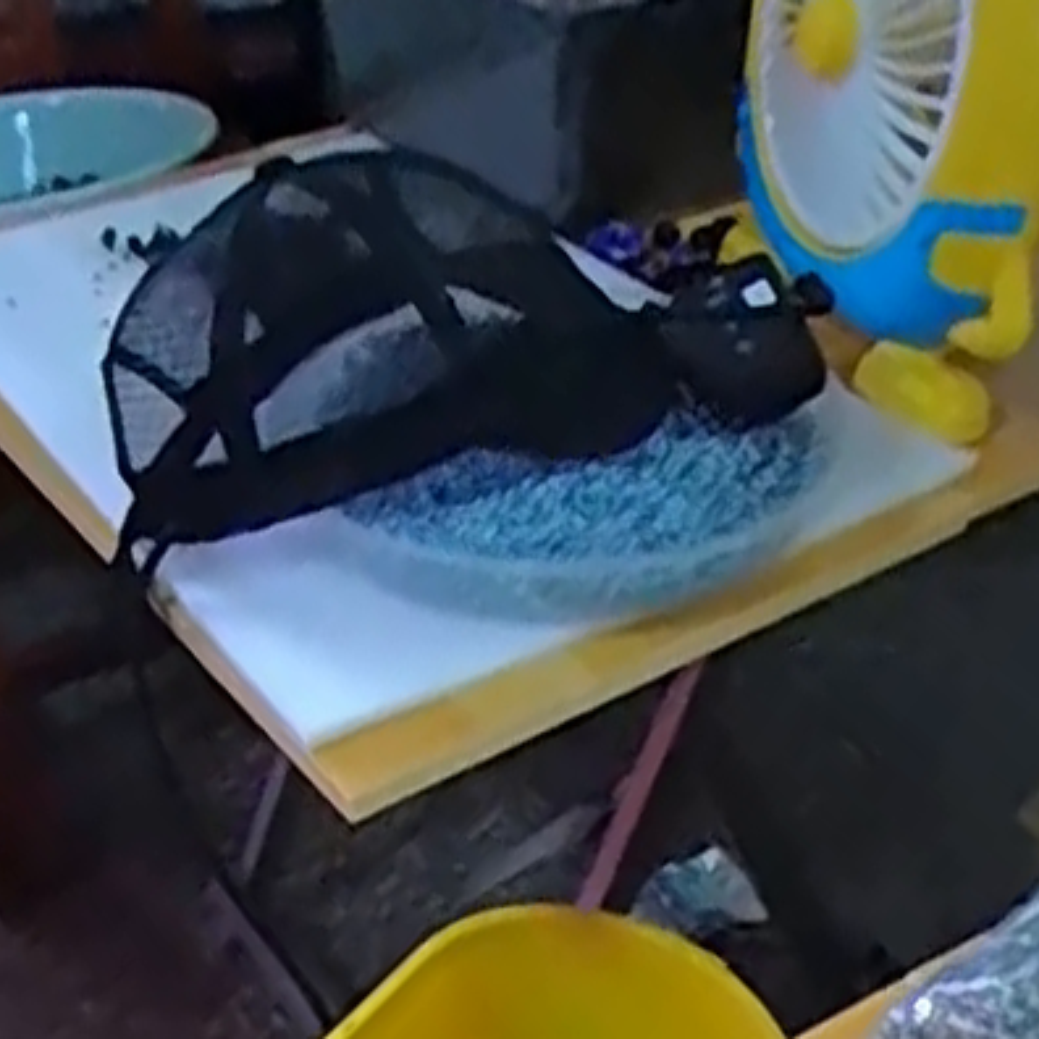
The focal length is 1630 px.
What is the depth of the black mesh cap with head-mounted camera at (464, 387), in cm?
67.7
